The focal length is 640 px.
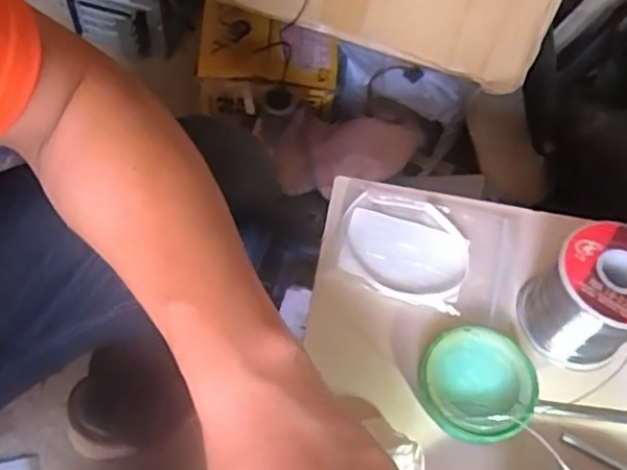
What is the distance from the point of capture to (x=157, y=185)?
33.5cm

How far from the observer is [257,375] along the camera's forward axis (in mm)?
286

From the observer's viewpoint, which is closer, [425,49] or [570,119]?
[425,49]

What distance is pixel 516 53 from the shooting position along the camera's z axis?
25.86 inches

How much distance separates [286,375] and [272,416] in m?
0.020

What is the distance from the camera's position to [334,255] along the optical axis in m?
0.418

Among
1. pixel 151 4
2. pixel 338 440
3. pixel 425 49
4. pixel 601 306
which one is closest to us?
pixel 338 440

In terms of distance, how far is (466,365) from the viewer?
376 mm

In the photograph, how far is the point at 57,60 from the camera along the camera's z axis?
0.348 metres

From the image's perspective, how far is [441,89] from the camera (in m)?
0.911

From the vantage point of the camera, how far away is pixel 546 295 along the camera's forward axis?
0.379 m

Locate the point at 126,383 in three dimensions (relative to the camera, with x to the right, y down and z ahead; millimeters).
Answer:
(-183, 146, 620)

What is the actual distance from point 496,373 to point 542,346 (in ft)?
0.123

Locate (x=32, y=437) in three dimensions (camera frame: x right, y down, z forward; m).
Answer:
(-0.346, 0.250, 0.774)

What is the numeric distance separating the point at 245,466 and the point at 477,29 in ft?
1.749

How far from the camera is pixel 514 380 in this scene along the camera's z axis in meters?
0.372

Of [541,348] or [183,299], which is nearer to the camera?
[183,299]

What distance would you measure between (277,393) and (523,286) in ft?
0.678

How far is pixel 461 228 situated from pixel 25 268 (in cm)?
29.6

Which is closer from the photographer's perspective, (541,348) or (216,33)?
(541,348)

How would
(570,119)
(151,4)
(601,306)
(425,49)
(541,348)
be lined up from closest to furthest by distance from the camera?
(601,306) < (541,348) < (425,49) < (570,119) < (151,4)

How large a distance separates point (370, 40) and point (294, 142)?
0.157 metres

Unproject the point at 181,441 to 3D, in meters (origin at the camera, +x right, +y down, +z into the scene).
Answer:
(-0.159, 0.248, 0.761)
